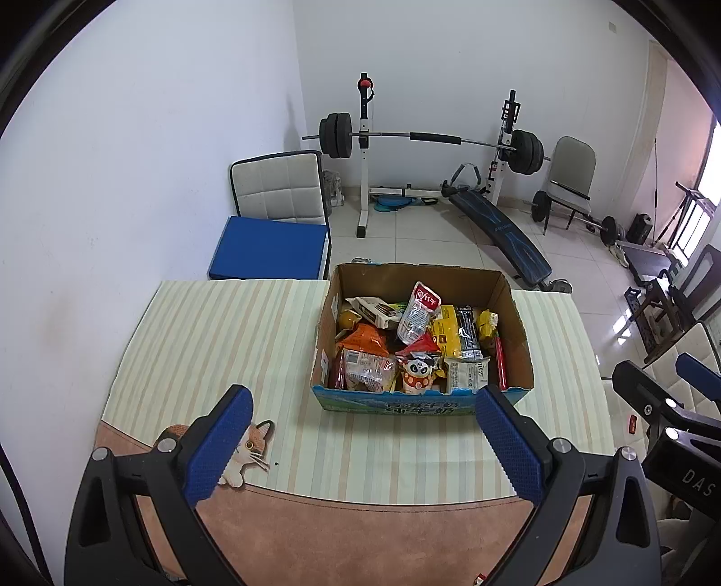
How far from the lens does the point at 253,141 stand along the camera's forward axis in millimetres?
1129

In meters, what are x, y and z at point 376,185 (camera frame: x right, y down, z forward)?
(0.123, -0.985, 2.114)

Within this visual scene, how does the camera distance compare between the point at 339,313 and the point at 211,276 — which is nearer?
the point at 339,313

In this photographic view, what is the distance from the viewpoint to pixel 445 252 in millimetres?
1753

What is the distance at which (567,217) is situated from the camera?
77.83 inches

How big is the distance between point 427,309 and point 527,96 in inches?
80.03

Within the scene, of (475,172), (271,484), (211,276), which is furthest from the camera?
(475,172)

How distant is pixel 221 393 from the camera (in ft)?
1.577

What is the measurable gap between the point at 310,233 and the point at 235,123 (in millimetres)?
635

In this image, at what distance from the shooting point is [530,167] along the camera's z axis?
1388mm

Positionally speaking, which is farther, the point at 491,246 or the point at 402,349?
the point at 491,246

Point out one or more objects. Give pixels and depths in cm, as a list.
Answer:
- snack box [422,404]: 38.6 cm
- barbell rack [392,135]: 154.8 cm
- open cardboard box [518,343]: 40.2 cm
- cream striped cloth [216,352]: 54.3 cm

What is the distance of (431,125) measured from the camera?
1.671 m

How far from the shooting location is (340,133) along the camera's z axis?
145.6cm

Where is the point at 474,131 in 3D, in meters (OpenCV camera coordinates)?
(0.845, -1.295, 1.639)

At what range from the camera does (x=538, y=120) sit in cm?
141.8

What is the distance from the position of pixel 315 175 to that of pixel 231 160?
395 mm

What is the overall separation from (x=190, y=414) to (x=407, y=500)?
1.423 feet
